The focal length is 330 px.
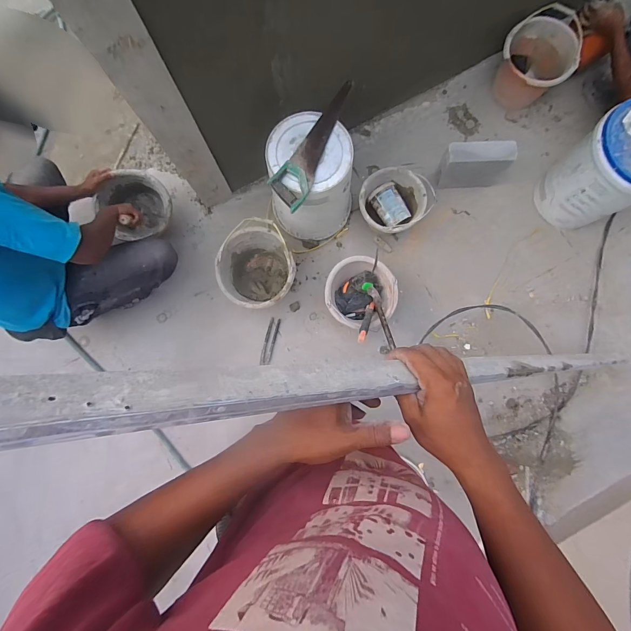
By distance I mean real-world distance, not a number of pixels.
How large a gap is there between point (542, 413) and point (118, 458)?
1594 millimetres

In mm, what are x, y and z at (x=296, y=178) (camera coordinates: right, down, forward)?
(-55, -407, 980)

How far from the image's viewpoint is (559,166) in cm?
123.6

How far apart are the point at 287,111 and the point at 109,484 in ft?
4.847

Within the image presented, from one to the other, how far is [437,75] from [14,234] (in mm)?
1565

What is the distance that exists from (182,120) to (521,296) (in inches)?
51.40

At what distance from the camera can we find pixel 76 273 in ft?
3.290

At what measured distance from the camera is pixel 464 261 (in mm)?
1322

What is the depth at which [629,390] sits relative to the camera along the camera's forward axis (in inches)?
47.93

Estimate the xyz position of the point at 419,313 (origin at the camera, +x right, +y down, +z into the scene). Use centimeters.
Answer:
(40.8, -1.0, 129.7)

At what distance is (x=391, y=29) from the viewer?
1.101m

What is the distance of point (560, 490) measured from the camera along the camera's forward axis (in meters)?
1.195

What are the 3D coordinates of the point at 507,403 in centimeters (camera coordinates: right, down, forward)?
(72.6, 33.2, 125.1)

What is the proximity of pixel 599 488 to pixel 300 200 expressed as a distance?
144.2cm

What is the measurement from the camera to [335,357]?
127.0cm

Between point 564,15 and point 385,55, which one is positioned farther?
point 564,15

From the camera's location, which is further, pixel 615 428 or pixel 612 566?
pixel 615 428

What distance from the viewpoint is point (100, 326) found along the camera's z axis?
129.8 centimetres

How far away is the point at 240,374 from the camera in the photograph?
0.789ft

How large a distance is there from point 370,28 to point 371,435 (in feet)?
4.201

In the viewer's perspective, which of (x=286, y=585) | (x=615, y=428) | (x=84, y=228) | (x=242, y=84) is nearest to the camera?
(x=286, y=585)

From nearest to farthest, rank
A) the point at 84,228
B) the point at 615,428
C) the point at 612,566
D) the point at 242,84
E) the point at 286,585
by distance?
1. the point at 286,585
2. the point at 84,228
3. the point at 242,84
4. the point at 612,566
5. the point at 615,428

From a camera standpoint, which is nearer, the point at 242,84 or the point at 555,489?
the point at 242,84
